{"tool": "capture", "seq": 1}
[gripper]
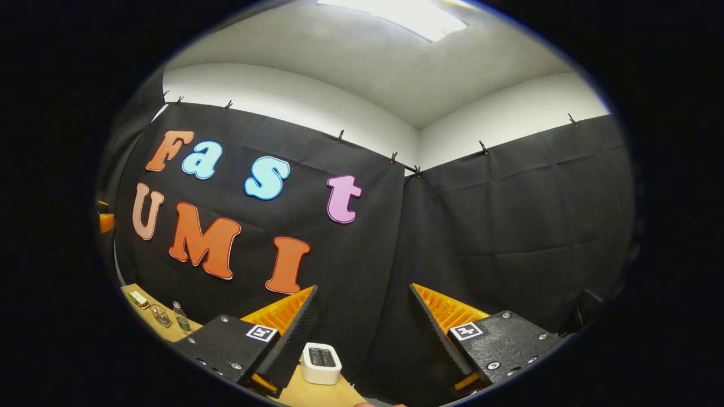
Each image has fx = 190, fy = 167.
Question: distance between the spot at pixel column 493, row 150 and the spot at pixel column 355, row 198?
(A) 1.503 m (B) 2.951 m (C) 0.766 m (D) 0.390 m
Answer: C

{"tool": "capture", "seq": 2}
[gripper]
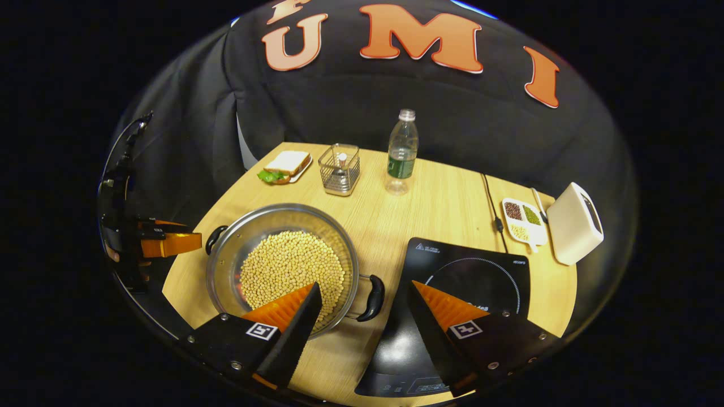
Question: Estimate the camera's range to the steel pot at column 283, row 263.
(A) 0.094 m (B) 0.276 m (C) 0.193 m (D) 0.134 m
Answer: B

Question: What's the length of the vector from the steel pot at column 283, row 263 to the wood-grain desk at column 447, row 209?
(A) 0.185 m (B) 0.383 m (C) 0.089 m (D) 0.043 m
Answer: B

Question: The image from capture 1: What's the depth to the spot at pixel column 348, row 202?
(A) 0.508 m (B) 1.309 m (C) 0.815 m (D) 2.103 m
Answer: C

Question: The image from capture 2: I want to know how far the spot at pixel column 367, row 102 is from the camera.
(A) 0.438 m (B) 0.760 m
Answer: A

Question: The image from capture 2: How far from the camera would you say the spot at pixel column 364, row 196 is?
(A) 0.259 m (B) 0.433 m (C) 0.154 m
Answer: B

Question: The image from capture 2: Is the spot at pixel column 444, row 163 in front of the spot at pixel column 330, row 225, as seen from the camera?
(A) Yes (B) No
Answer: B

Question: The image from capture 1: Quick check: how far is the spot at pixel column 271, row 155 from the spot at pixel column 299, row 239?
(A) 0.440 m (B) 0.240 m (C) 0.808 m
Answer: A

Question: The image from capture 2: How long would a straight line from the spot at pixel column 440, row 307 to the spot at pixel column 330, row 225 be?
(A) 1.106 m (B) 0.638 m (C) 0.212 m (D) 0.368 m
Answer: C

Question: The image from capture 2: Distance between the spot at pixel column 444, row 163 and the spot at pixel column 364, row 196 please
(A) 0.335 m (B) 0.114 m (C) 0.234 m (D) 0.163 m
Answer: A

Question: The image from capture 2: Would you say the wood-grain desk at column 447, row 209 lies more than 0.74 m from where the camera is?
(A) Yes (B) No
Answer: B

